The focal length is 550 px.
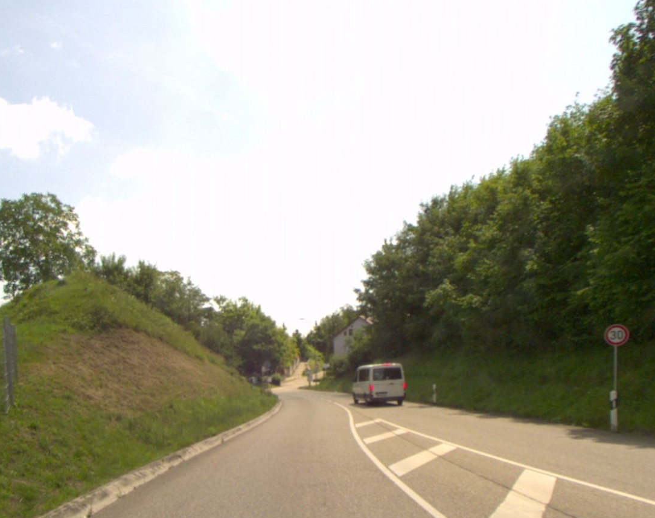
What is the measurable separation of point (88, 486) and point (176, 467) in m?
3.27

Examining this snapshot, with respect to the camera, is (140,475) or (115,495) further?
(140,475)

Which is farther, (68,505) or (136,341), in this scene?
(136,341)

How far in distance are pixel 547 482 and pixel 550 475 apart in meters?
0.72

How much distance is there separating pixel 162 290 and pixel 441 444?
2036 inches

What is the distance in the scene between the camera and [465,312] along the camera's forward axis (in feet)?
111

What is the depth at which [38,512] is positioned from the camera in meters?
5.68

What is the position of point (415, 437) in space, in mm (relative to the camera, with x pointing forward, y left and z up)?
(15849, -2523, -5179)

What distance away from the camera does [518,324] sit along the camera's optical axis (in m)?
27.0

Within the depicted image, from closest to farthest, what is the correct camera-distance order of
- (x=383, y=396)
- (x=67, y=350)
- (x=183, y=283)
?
(x=67, y=350) → (x=383, y=396) → (x=183, y=283)

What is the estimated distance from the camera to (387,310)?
46.3m

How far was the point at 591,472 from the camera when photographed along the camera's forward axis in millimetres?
9912

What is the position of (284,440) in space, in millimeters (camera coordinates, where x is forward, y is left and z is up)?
(15262, 1295, -5188)

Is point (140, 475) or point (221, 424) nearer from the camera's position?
point (140, 475)

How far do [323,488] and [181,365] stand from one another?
665 inches

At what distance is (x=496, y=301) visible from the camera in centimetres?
2680

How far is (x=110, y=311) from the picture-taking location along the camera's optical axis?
20197mm

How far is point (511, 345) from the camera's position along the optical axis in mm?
29269

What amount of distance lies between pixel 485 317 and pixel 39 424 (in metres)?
23.3

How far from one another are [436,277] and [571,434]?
2167 cm

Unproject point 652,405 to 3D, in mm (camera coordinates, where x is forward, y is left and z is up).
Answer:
(15620, -8585, -4045)

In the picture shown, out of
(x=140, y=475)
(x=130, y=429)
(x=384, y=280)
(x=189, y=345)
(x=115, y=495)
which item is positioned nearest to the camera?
(x=115, y=495)

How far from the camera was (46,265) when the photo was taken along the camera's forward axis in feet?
130
